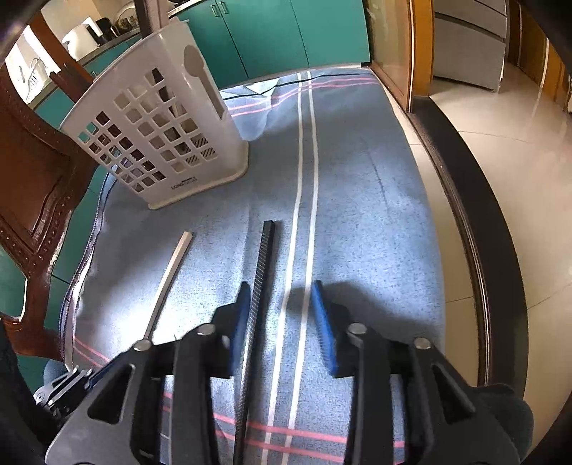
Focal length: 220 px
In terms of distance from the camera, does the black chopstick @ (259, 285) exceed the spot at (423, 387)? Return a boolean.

true

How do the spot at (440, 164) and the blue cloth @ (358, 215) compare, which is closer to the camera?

The blue cloth @ (358, 215) is closest.

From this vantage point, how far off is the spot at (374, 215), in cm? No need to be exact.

It's about 14 centimeters away.

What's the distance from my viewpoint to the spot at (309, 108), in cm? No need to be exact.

Looks like 21 centimeters.

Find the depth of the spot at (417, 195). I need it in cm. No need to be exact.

That's 13 centimeters.

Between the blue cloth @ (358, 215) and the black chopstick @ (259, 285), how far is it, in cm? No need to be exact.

I'd say 8 centimeters.

